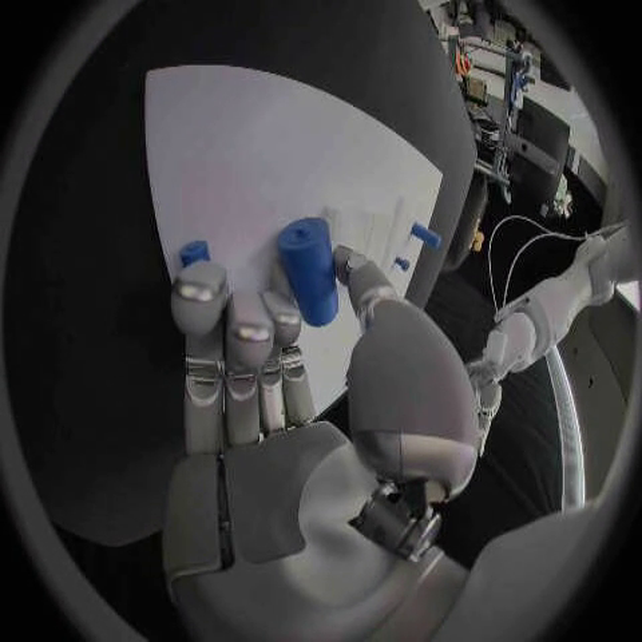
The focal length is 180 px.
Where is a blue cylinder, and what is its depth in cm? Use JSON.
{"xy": [304, 246], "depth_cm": 10.0}
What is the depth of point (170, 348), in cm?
9.8
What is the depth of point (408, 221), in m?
0.211
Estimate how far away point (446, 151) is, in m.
0.211
